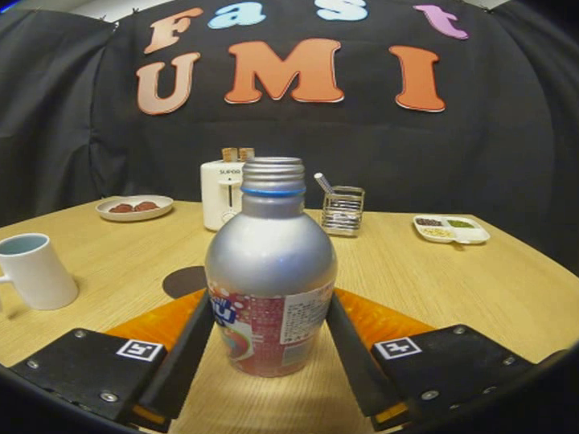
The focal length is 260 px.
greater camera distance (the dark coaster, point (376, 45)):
point (376, 45)
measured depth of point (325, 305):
13 centimetres
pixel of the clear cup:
no clear cup in this image
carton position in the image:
no carton in view
